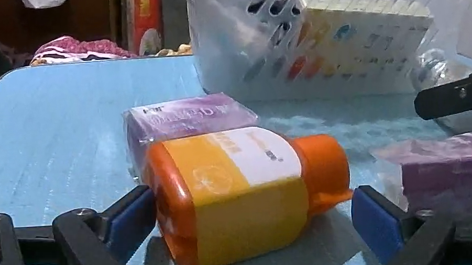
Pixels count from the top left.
1. Which direction should a lid resting on the orange cap at pixel x=321, y=153 be shifted in the image to cover the bottle at pixel x=240, y=193 instead, right or left?
A) right
B) left
B)
2. Would the claim 'the orange cap at pixel x=321, y=153 sits to the left of the bottle at pixel x=240, y=193 from the camera's view' be a mistake?
A) yes
B) no
A)
3. If a waterline drawn on the image rose steadily from its bottom edge, which of the orange cap at pixel x=321, y=153 or the bottle at pixel x=240, y=193 would it reach first?
A) the orange cap
B) the bottle
B)
4. If someone subtracted the length of the orange cap at pixel x=321, y=153 from the length of the bottle at pixel x=240, y=193 and got a negative number, did they make an error?
A) no
B) yes
B)
